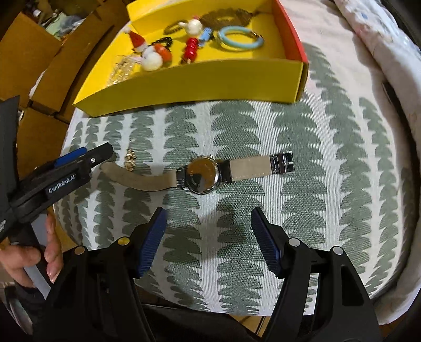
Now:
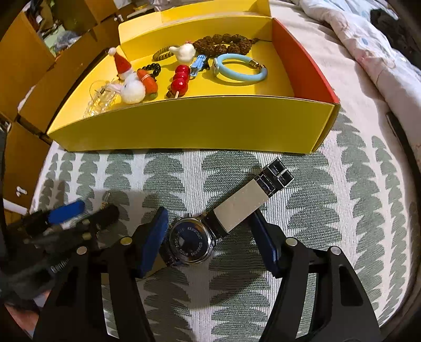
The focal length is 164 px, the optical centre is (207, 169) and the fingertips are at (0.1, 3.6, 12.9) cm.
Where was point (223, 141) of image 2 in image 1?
[225, 93]
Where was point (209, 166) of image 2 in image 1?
[215, 111]
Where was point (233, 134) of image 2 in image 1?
[232, 87]
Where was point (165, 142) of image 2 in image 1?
[181, 97]
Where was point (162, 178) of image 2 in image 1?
[179, 124]
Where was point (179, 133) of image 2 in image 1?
[192, 88]
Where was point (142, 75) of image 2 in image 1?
[158, 47]
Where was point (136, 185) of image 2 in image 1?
[158, 133]
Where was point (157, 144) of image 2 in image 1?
[174, 99]
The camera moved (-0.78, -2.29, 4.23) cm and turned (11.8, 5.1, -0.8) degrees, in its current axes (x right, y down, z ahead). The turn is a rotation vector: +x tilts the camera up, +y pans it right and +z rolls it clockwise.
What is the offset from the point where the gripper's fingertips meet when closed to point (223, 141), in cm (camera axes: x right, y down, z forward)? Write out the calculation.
In image 1: (225, 93)
Lens distortion: too large to triangulate
Estimated depth ≈ 12.2 cm
Right of the camera = (x − centre x) × depth / focal length = (223 − 207) × 12.2 / 164 = 1.2 cm
Down from the camera = (y − centre y) × depth / focal length = (141 − 169) × 12.2 / 164 = -2.1 cm
From the fingertips = (right, down, depth) − fingertips = (1.2, -2.1, 12.2) − (0.1, 3.6, 12.9) = (1.1, -5.7, -0.7) cm
Would the fingertips close on that exact spot? no
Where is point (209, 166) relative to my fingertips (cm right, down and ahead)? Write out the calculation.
In image 1: (215, 111)
Lens distortion: too large to triangulate
Estimated depth ≈ 13.3 cm
Right of the camera = (x − centre x) × depth / focal length = (209 − 207) × 13.3 / 164 = 0.2 cm
Down from the camera = (y − centre y) × depth / focal length = (166 − 169) × 13.3 / 164 = -0.2 cm
From the fingertips = (right, down, depth) − fingertips = (0.2, -0.2, 13.3) − (0.1, 3.6, 12.9) = (0.1, -3.8, 0.4) cm
Would the fingertips close on that exact spot? no
